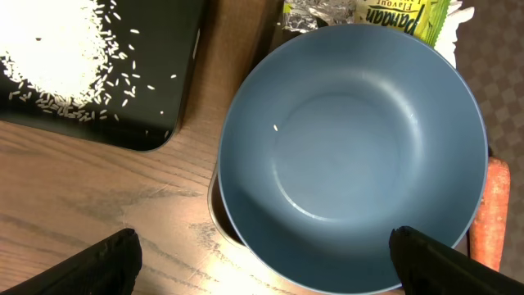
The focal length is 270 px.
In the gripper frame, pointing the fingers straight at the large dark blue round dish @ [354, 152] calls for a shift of 82mm right and 37mm down.
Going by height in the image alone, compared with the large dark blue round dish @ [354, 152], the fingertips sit lower.
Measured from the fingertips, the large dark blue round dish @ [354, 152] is 171mm away.
